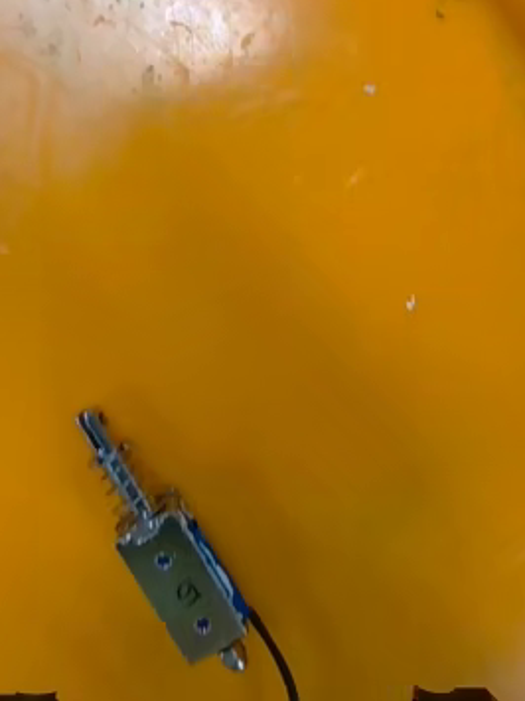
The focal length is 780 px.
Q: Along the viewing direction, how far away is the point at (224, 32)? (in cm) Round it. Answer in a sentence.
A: The camera is separated from the point at (224, 32) by 14 cm.
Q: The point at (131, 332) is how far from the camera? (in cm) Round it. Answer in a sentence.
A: The image puts the point at (131, 332) at a depth of 15 cm.
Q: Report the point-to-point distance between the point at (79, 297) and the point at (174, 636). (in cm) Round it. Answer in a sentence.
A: The point at (174, 636) lies at a distance from the point at (79, 297) of about 7 cm.
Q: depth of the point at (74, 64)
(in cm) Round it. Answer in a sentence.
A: From where the picture was taken, the point at (74, 64) is about 14 cm away.
